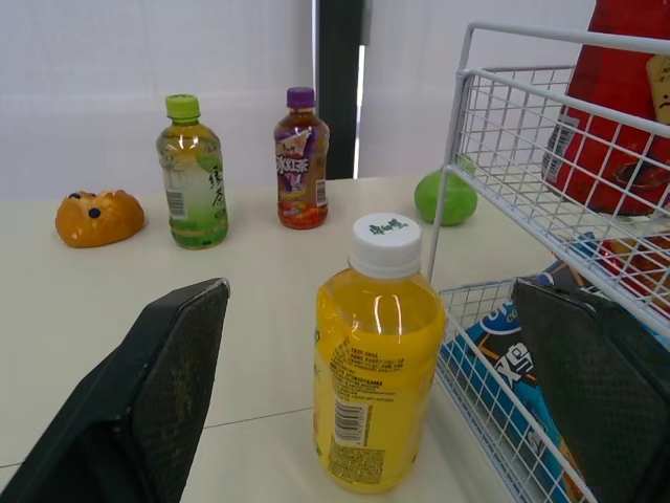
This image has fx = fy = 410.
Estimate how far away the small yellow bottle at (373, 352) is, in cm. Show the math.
Physical size ≈ 5.6 cm
Endpoints: (315, 351), (437, 355)
Size in pixels = sqrt((437 - 315)^2 + (355 - 351)^2) = 122 px
Depth = focal length * physical size / size in pixels = 410 * 5.6 / 122 = 18.8 cm
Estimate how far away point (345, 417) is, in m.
0.200
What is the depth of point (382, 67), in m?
0.701
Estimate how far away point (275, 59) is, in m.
0.665
